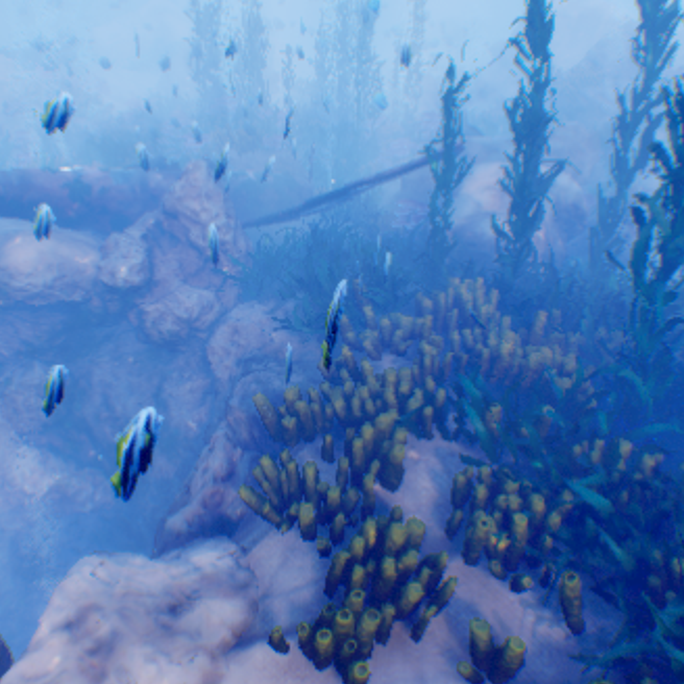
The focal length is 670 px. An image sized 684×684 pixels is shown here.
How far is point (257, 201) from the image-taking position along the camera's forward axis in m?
16.9

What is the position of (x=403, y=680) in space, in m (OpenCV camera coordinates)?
(0.44, 2.60, 5.30)

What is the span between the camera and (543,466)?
7247 mm

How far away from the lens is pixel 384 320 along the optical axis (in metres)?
9.72

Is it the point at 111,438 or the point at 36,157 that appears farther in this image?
the point at 36,157

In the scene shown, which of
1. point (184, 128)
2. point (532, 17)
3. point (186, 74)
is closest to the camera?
point (532, 17)

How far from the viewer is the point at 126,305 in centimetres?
1301

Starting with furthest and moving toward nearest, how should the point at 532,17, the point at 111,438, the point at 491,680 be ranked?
the point at 111,438, the point at 532,17, the point at 491,680

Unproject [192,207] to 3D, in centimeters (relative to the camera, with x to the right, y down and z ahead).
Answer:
(-300, -268, 1291)

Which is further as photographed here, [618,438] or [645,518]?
[618,438]

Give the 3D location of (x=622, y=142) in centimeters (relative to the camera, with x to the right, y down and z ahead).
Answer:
(457, -332, 1139)

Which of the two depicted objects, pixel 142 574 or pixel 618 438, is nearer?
pixel 142 574

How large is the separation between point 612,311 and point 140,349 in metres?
8.76

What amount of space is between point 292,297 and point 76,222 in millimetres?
5212

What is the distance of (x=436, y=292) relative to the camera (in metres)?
10.2

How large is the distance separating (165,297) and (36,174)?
368 centimetres

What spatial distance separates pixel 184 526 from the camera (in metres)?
7.62

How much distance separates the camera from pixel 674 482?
6.53 meters

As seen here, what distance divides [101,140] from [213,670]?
2437 centimetres

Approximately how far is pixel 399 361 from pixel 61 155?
56.9 feet

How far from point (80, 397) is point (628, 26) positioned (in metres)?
23.4

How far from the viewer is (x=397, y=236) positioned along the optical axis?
15.0 m

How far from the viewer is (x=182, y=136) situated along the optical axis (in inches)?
862
